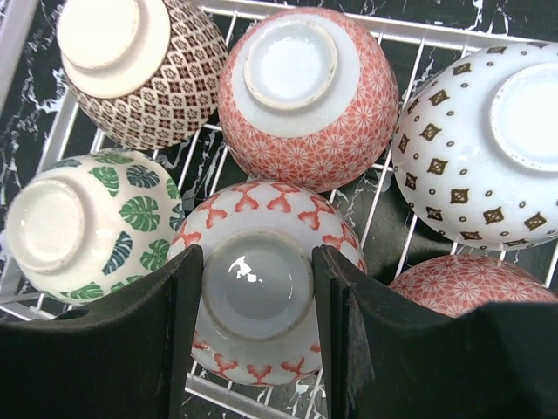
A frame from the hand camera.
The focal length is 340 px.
Work out how far the point at <300, 22> is from the camera's viewpoint. A rough figure will do.

17 centimetres

Please verify whether the lens is less than 20 centimetres from the point at <538, 120>.

yes

How far is the point at <538, 120> from the point at <460, 175>? A rough figure will do.

4 centimetres

Looking at this photo, what's the depth of the point at <119, 331>? A rough figure will do.

7 centimetres

Who's closer to the camera, the point at <116, 75> or the point at <460, 175>?

the point at <460, 175>

Compute the depth of the point at <256, 171> in camera coordinates. A rough figure will do.

21 centimetres

